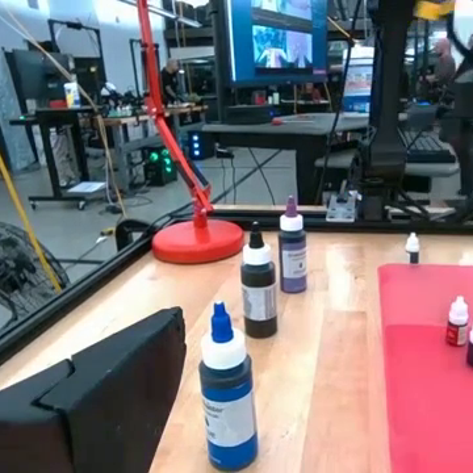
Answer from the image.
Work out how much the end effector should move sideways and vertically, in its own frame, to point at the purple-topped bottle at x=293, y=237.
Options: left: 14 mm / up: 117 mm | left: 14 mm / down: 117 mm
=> left: 14 mm / down: 117 mm
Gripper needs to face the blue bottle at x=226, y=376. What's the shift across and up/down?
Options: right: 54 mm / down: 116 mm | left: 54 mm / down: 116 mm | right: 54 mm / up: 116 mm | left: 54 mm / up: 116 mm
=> left: 54 mm / down: 116 mm
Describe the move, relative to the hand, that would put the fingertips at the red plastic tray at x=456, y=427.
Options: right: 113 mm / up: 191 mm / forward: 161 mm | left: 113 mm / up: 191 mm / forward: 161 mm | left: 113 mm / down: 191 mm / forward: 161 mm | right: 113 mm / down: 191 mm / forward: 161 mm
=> right: 113 mm / down: 191 mm / forward: 161 mm
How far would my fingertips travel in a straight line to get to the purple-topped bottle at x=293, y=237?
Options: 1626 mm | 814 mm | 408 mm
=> 408 mm
